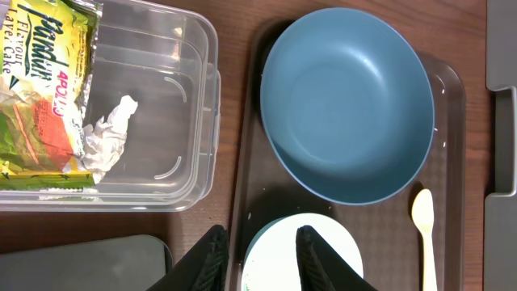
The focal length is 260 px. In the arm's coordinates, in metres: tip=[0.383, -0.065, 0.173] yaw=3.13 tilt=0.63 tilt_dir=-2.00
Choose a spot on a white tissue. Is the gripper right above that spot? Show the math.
White tissue: pixel (105, 138)
Where the gripper would land: (207, 198)
Error right in the image ≈ -0.088 m
Error up in the image ≈ 0.051 m
Image right, in the arm's axes = (cos(yaw), sin(yaw)) = (cos(3.13), sin(3.13)) = (-1.000, 0.012)
Image up, in the arm's axes = (-sin(yaw), cos(yaw)) = (-0.012, -1.000)
Move = error right × image right + error up × image up = -0.088 × (-1.000, 0.012) + 0.051 × (-0.012, -1.000) = (0.087, -0.052) m
New position = tip + move = (0.383, -0.065) + (0.087, -0.052) = (0.470, -0.117) m
Distance to move = √(0.087² + (-0.052)²) = 0.101 m
Lined up (within 0.02 m)? 0.101 ≥ 0.02, so no
